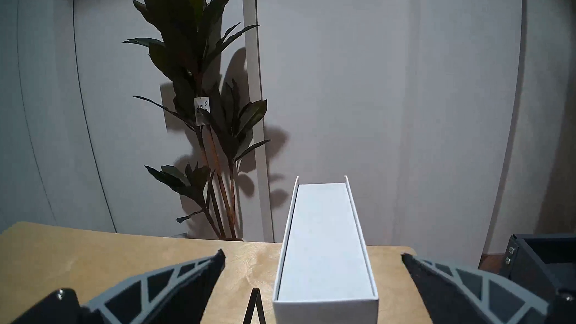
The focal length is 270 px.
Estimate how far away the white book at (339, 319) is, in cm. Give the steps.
Physical size: about 4.5 cm
Opposite edges: (275, 319), (377, 319)
Size in pixels = 377 - 275 = 102 px
Distance = focal length * physical size / size in pixels = 270 * 4.5 / 102 = 11.9 cm
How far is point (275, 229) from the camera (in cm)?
179.3
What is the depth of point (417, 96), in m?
1.222
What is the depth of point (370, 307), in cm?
11.3
